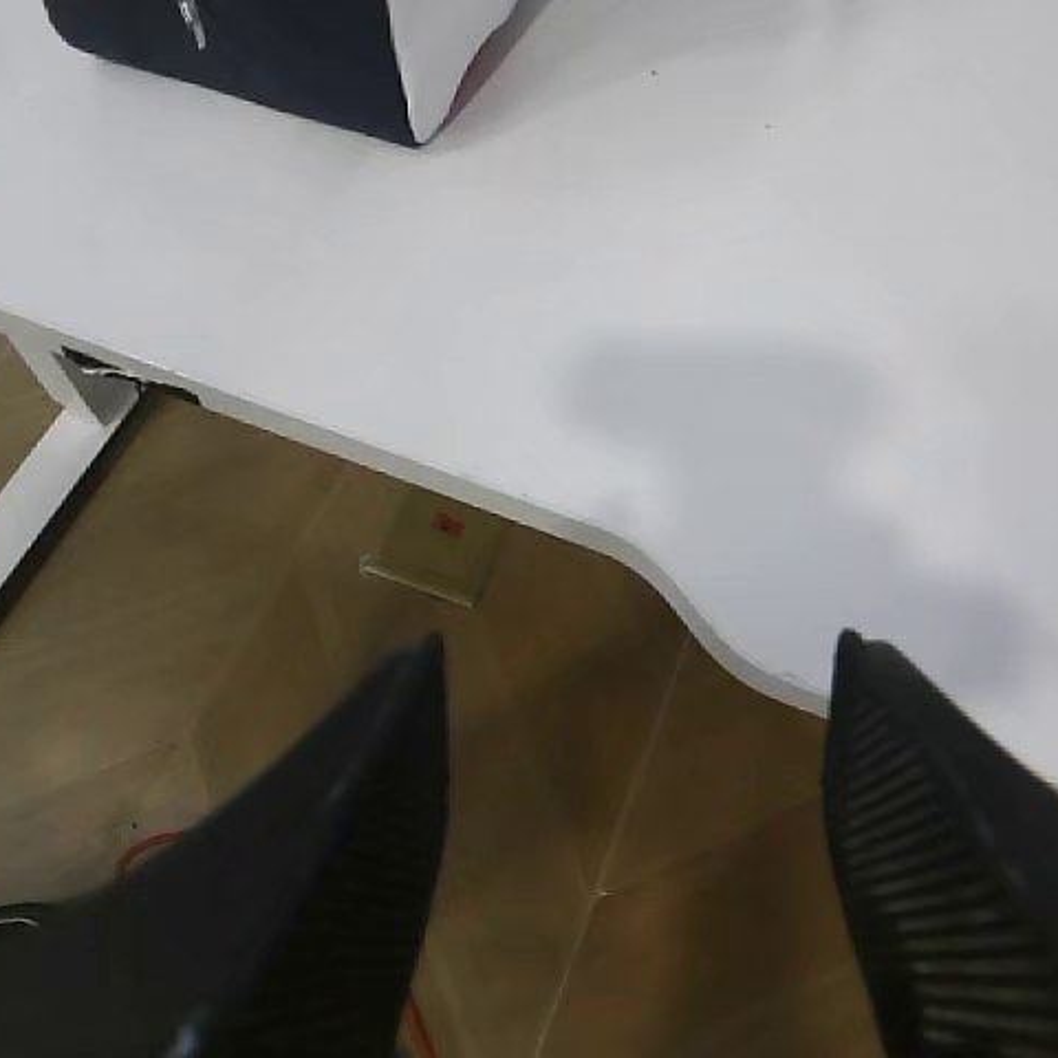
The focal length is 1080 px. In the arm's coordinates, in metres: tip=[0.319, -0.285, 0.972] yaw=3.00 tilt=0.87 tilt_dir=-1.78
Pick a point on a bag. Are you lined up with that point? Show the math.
Bag: at (373, 67)
Spot straight below the gripper: (533, 967)
Offset right in the picture ≈ -0.068 m
Offset up in the picture ≈ 0.251 m
Picture right, in the arm's axes = (cos(yaw), sin(yaw)) = (cos(3.00), sin(3.00)) = (-0.990, 0.141)
Picture up, in the arm's axes = (-sin(yaw), cos(yaw)) = (-0.141, -0.990)
Move = offset right * picture right + offset up * picture up = -0.068 * (-0.990, 0.141) + 0.251 * (-0.141, -0.990) = (0.032, -0.258) m
New position = tip + move = (0.319, -0.285) + (0.032, -0.258) = (0.351, -0.543) m
Length of the move = sqrt(0.032^2 + (-0.258)^2) = 0.260 m
Lined up (within 0.02 m)? 0.260 >= 0.02, so no
